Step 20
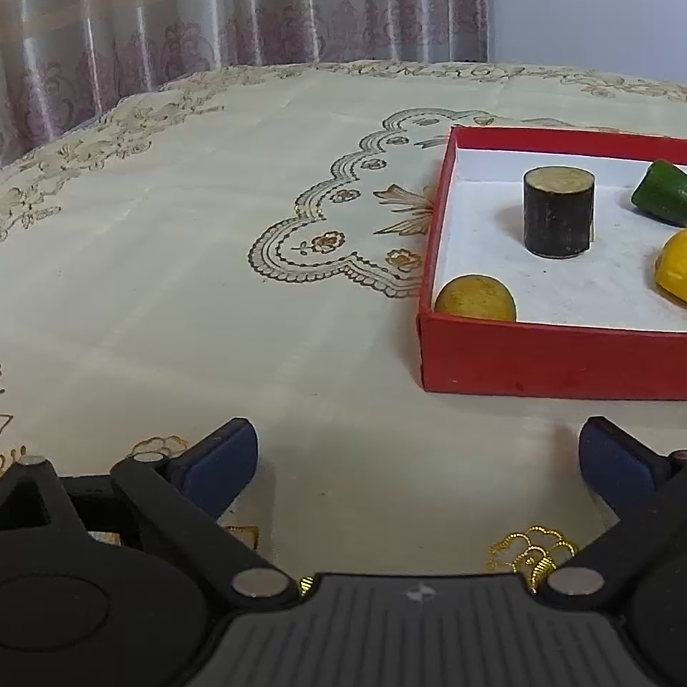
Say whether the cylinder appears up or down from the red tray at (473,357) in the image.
up
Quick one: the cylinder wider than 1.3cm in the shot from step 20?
Yes
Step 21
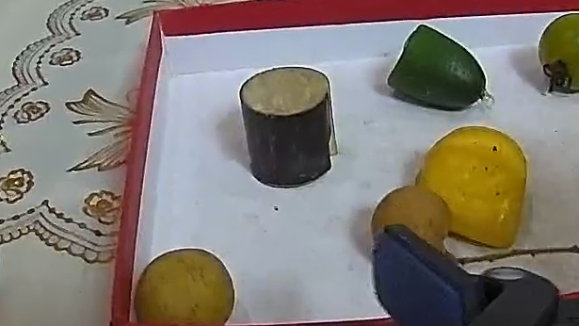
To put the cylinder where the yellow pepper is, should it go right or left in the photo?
right
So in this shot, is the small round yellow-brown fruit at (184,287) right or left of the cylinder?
left
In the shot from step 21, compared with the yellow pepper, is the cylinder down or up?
up
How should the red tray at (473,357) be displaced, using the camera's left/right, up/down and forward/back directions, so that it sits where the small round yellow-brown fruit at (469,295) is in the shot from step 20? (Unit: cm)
left: 0.0; up: 2.0; forward: 1.2
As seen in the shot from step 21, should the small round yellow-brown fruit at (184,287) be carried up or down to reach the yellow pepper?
up
